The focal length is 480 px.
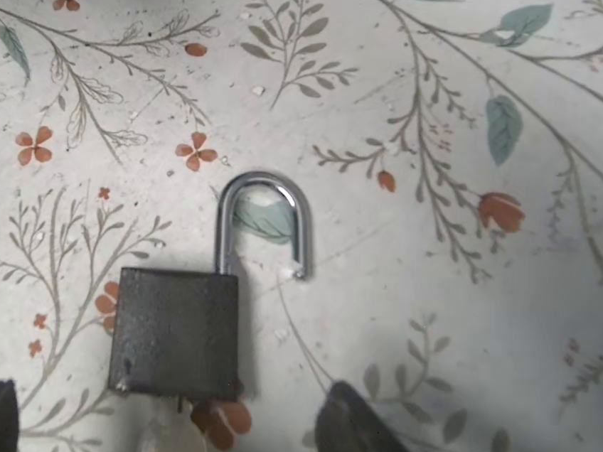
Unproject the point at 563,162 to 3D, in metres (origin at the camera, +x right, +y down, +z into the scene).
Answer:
(0.073, -0.020, 0.165)

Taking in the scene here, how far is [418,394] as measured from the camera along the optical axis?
13.8 cm

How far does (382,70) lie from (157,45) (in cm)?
7.9

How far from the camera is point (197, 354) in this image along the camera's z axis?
0.12m

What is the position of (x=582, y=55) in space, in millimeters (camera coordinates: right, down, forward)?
(88, -54, 179)

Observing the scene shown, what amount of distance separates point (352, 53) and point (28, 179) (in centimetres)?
11.7

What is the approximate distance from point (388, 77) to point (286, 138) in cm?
4.1

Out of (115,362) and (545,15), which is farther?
(545,15)

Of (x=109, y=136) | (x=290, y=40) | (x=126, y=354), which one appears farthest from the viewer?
(x=290, y=40)

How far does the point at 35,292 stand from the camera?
12.9cm

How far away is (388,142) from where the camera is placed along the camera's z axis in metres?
0.16

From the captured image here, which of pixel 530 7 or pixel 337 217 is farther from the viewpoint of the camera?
pixel 530 7

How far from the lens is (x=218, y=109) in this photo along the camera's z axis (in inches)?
6.13

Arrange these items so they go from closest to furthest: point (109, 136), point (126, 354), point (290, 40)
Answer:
1. point (126, 354)
2. point (109, 136)
3. point (290, 40)

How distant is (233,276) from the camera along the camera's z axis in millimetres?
130

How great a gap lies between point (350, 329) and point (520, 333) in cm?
4.2

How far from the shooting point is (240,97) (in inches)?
6.23

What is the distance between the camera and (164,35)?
0.533 feet

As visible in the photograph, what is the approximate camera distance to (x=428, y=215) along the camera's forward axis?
0.505 feet

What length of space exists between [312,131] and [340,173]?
0.051 ft

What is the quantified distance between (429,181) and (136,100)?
0.312ft

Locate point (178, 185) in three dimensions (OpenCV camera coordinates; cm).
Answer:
(-3.8, -1.1, 14.6)
